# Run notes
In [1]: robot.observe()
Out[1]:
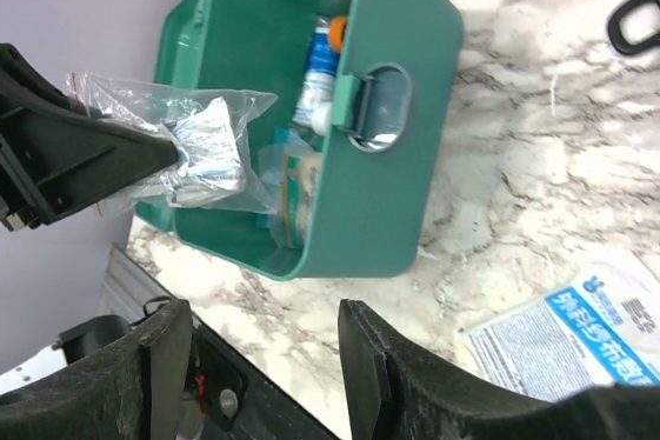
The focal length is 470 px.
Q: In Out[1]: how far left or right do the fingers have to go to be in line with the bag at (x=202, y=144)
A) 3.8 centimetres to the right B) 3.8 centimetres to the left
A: B
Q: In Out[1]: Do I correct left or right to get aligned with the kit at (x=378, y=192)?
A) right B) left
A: A
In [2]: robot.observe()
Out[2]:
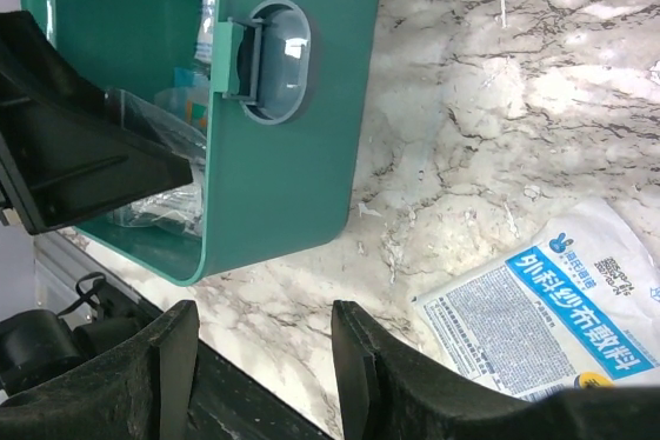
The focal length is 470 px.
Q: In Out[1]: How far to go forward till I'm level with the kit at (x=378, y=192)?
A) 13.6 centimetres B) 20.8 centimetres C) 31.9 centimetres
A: A
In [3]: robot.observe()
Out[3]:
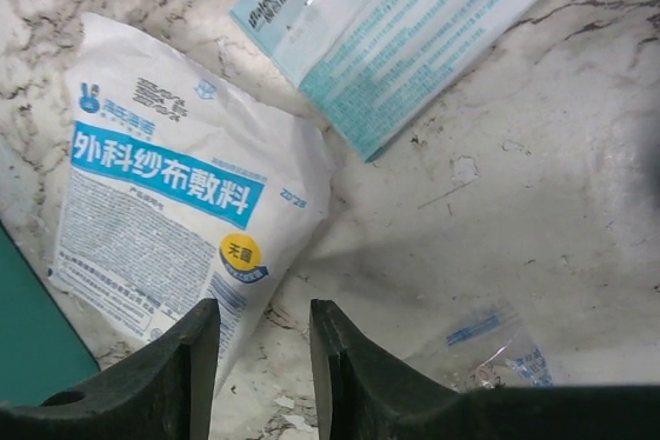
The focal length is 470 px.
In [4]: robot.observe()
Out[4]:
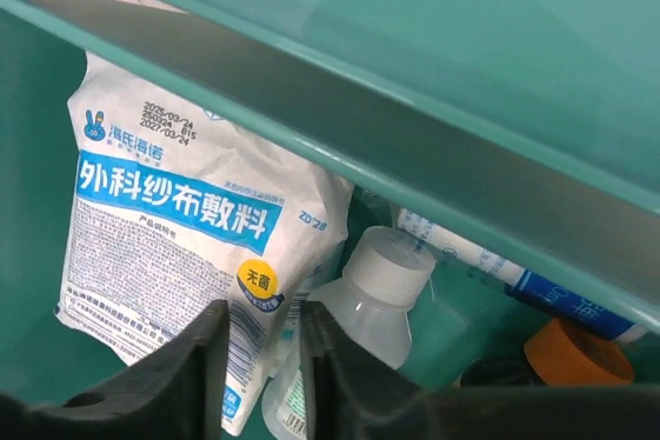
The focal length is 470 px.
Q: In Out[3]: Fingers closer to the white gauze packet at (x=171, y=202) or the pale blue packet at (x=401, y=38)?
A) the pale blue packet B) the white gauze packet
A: B
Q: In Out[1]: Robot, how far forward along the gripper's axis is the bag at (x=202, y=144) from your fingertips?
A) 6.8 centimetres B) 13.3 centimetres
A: B
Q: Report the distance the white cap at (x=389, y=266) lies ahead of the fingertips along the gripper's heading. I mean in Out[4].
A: 1.5 centimetres
